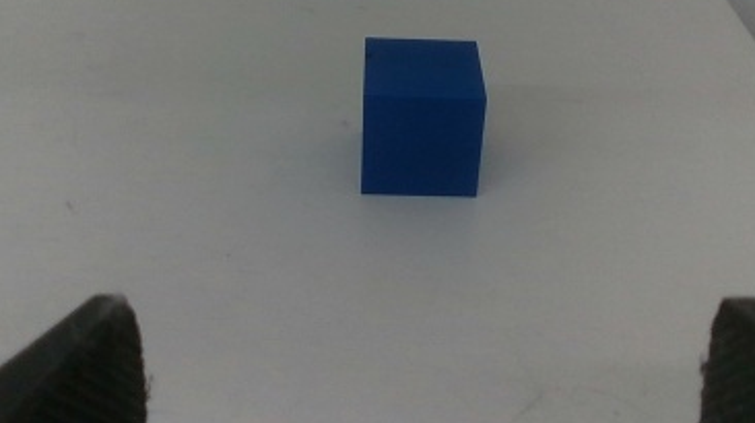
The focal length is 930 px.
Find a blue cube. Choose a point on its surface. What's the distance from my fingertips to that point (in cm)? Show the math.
Where the fingertips would meet: pixel (423, 365), depth ≈ 11.9 cm
Blue cube: pixel (423, 98), depth ≈ 37.5 cm
Forward = object depth − fingertip depth = 37.5 − 11.9 = 25.6 cm
Right of the fingertips ≈ 1.6 cm
Down from the fingertips ≈ -3.9 cm
Total distance = √(forward² + right² + down²) = √(25.6² + 1.6² + (-3.9)²) = 25.9 cm
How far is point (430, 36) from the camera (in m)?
0.539
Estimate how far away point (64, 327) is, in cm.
10.4
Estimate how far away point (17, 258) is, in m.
0.361
